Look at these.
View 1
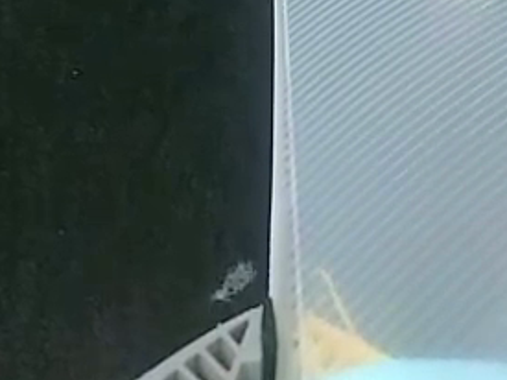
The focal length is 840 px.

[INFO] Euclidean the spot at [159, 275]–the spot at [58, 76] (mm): 65
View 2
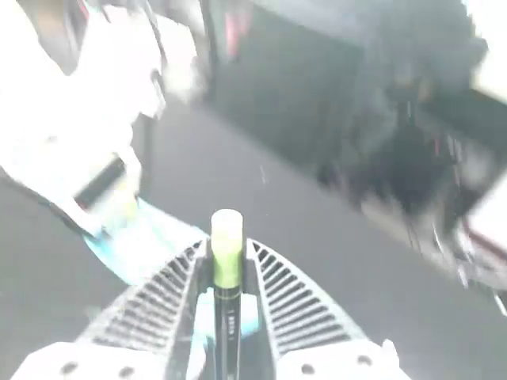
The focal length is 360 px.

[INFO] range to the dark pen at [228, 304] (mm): 135
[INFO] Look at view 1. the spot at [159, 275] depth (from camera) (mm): 259
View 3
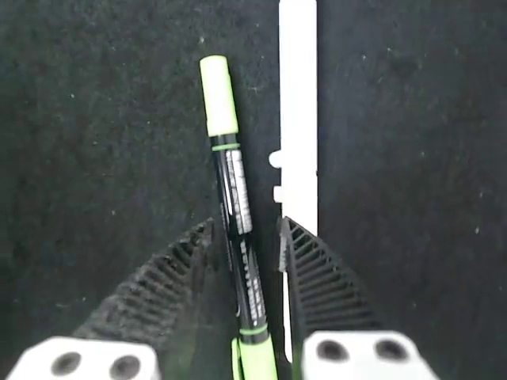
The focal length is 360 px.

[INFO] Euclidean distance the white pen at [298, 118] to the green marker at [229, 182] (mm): 36
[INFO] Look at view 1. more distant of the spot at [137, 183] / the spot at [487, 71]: spot at [137, 183]
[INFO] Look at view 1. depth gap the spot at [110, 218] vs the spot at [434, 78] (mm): 58
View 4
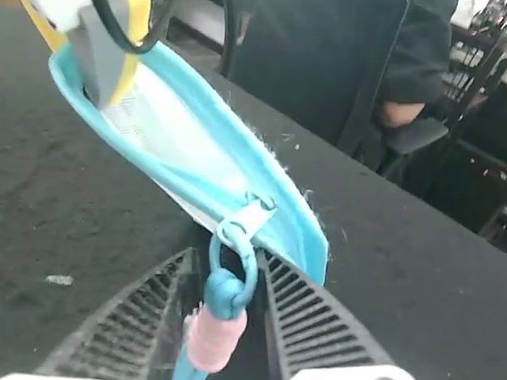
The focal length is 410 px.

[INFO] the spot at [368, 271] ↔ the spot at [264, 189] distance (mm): 231
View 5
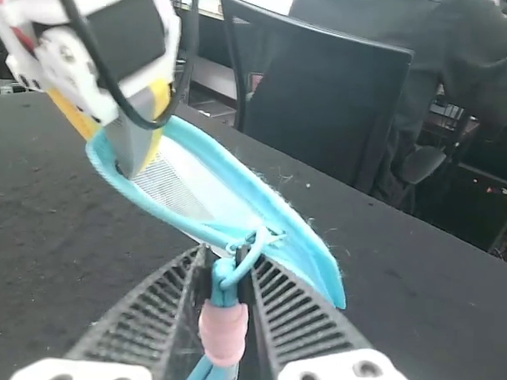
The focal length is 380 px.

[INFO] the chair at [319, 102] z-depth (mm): 740
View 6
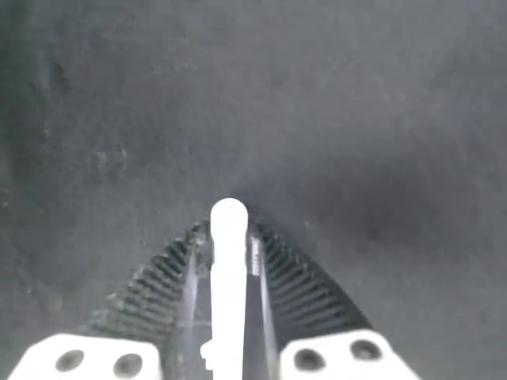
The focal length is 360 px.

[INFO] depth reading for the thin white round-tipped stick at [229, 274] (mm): 129
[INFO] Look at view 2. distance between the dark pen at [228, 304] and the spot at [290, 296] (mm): 44
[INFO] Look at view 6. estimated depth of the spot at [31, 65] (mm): 107
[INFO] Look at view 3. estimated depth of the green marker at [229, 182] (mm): 127
